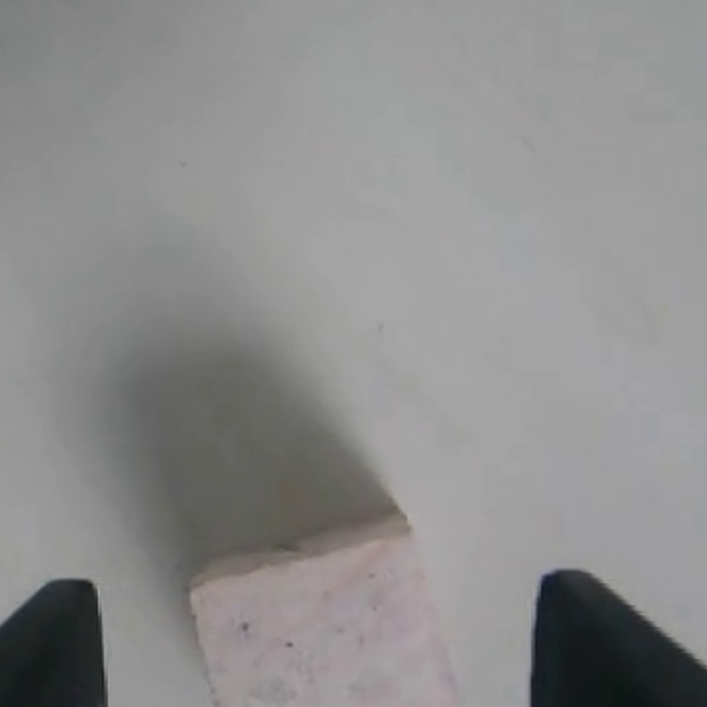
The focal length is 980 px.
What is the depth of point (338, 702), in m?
0.16
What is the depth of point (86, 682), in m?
0.11
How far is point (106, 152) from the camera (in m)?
0.21
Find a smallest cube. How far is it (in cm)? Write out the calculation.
Pixel: (330, 664)
Edge pixels: (211, 692), (440, 635)
Size in pixels = sqrt((440 - 211)**2 + (692 - 635)**2) = 236 px
Actual size ~ 3.9 cm
Distance = focal length * actual size / size in pixels = 980 * 3.9 / 236 = 16.2 cm
